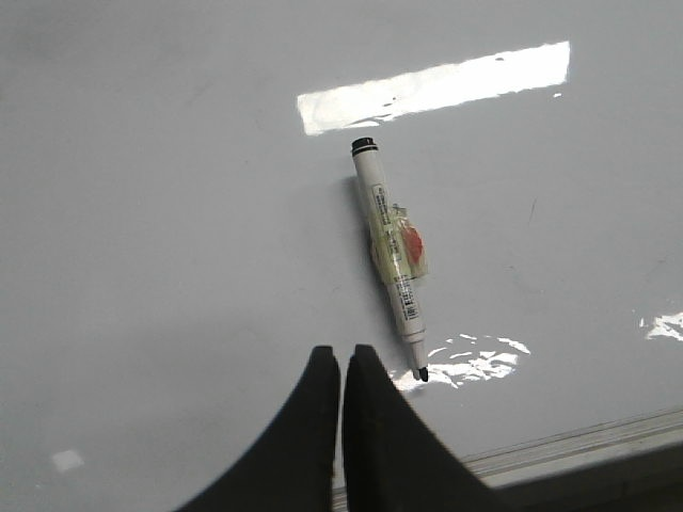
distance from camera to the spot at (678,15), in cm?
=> Close to 35.1 cm.
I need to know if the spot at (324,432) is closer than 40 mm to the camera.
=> No.
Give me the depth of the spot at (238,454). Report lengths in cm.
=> The spot at (238,454) sits about 28.6 cm away.
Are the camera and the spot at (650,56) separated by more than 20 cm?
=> Yes.
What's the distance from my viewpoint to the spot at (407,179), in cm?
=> 32.2 cm, roughly.
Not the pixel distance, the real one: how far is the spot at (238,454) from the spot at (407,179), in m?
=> Straight line: 0.184 m.
